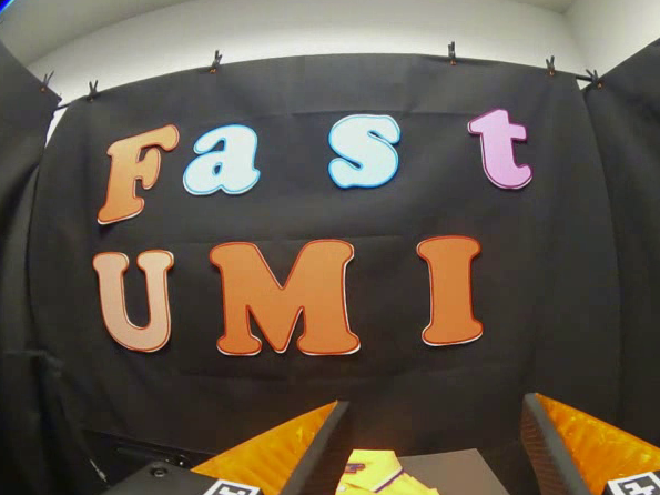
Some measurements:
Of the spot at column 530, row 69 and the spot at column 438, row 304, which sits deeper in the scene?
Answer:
That would be the spot at column 530, row 69.
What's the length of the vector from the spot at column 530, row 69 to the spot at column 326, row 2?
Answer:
~1178 mm
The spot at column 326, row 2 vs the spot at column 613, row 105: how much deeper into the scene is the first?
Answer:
Estimated 661 mm.
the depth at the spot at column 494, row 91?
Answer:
I'd estimate 1044 mm.
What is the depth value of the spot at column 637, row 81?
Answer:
Depth: 750 mm.
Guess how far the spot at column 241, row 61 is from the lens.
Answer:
Looks like 1182 mm.
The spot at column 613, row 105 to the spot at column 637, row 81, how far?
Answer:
About 144 mm.
